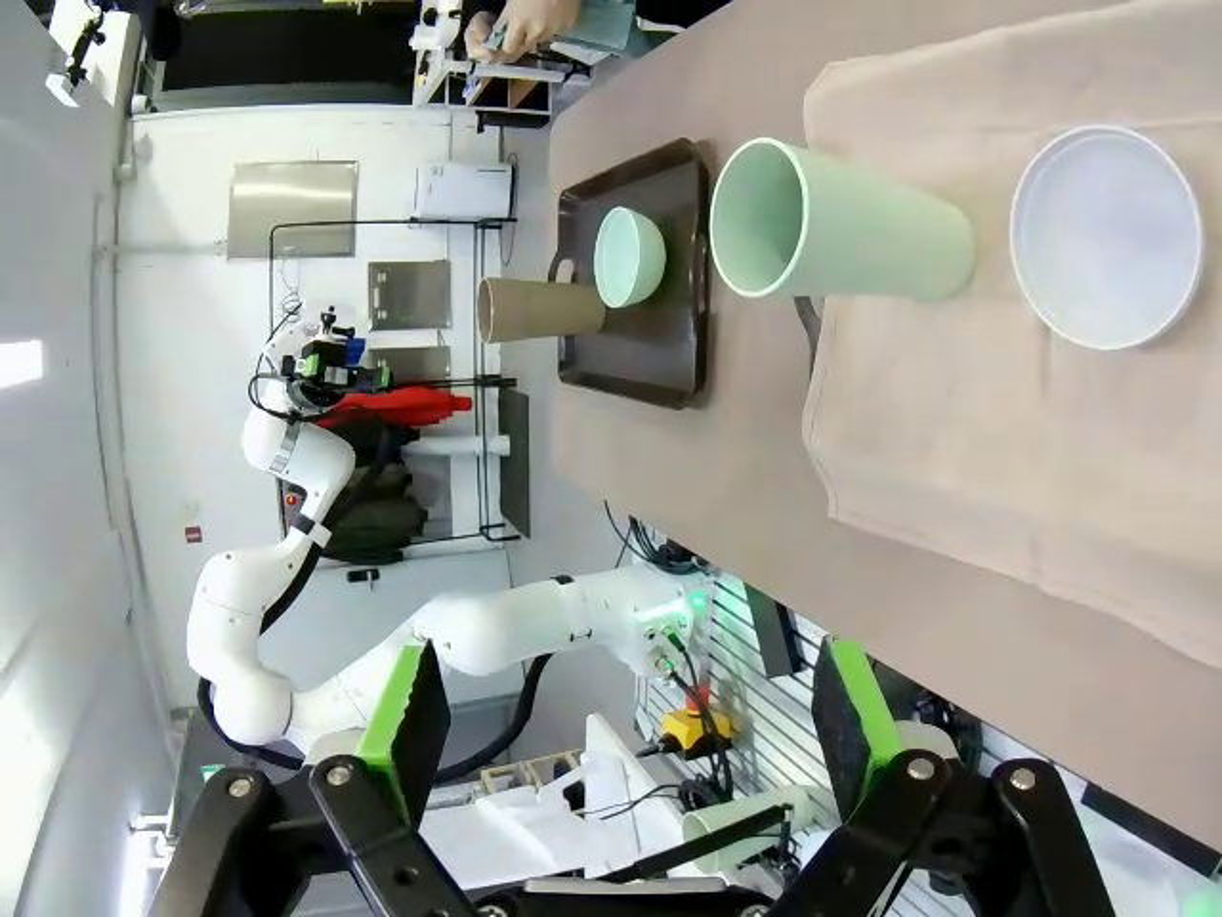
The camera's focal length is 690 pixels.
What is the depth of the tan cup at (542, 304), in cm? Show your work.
True span ~ 6.9 cm
Endpoints: (542, 283), (542, 337)
Apparent span = 337 - 283 = 54 px
Distance from the camera = focal length * true span / apparent span = 690 * 6.9 / 54 = 88.2 cm
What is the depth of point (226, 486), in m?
4.14
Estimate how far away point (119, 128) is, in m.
3.18
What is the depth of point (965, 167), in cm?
38.3
